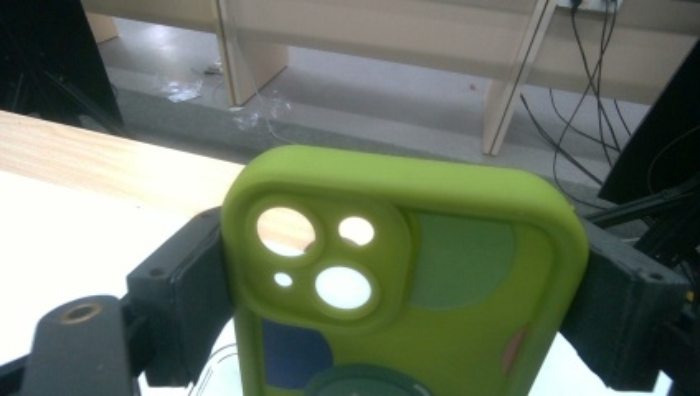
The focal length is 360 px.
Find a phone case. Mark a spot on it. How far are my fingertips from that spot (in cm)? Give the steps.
Where the fingertips would meet: pixel (377, 226), depth: about 11.2 cm
Phone case: pixel (406, 259), depth: about 7.6 cm
Forward = object depth - fingertip depth = 7.6 - 11.2 = -3.6 cm
Right of the fingertips: about 0.3 cm
Down from the fingertips: about 0.4 cm
Total distance = sqrt(forward^2 + right^2 + down^2) = sqrt((-3.6)^2 + 0.3^2 + 0.4^2) = 3.6 cm
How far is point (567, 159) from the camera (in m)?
1.579
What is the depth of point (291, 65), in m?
2.148
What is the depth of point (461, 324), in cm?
8.2
